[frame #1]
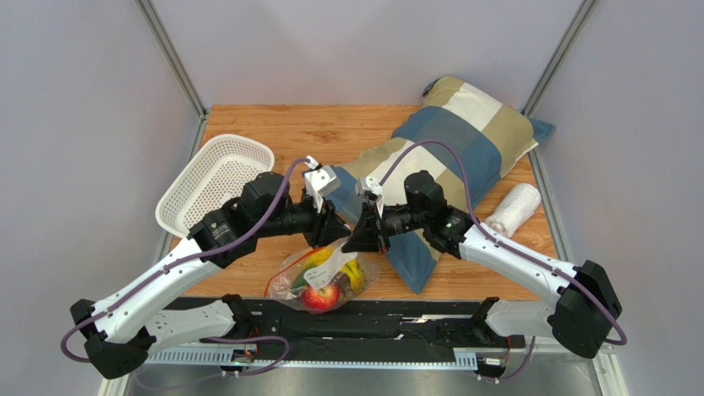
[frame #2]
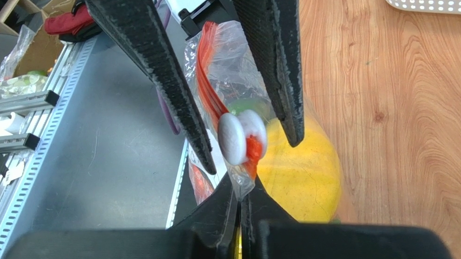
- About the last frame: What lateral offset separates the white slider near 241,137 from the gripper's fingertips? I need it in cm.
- 0.1 cm right.
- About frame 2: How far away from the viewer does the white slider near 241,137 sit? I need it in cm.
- 8.8 cm, roughly.
